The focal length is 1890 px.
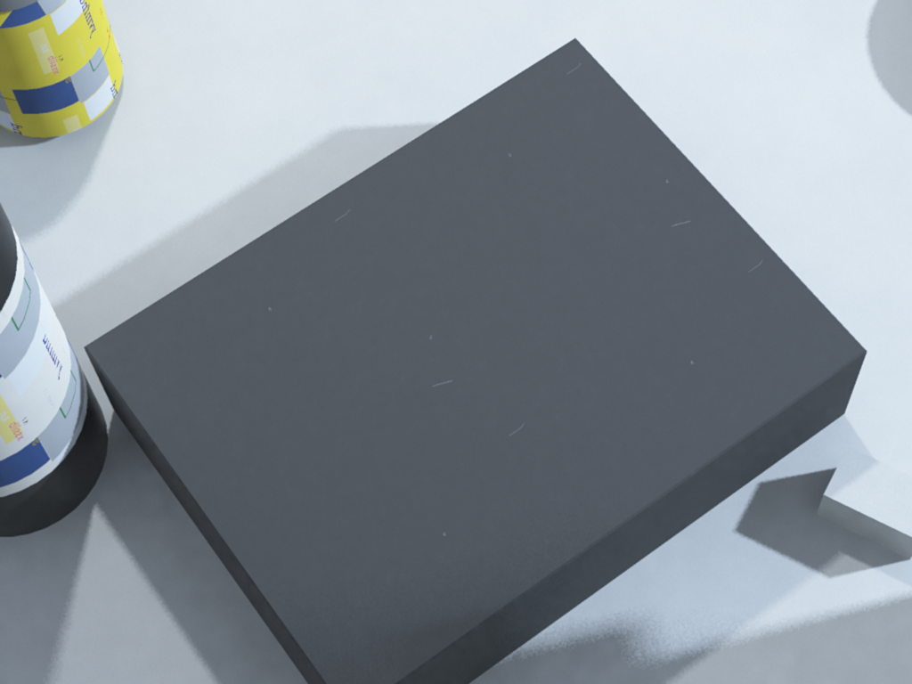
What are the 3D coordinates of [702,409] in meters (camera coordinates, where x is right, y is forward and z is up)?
(0.090, 0.693, -0.025)

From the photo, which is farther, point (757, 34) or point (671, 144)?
point (757, 34)

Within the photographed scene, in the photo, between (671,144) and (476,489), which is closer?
(476,489)

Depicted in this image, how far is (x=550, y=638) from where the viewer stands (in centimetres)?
71.7

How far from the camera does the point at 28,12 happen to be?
2.450 ft

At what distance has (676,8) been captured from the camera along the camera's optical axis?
0.844 meters

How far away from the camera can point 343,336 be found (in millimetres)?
712

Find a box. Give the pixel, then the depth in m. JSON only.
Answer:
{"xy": [476, 381], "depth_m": 0.702}

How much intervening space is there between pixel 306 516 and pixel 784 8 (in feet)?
1.091

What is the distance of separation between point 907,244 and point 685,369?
5.64 inches

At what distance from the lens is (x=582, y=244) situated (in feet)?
2.381

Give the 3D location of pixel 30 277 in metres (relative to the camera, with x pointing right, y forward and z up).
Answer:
(-0.145, 0.644, 0.022)

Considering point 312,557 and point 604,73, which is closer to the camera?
point 312,557

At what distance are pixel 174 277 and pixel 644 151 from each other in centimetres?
20.4

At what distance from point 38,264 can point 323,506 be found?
7.70 inches

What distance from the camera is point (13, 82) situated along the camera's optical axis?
78.1 cm

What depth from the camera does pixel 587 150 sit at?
2.442 feet

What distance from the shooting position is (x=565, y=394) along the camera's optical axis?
698 millimetres
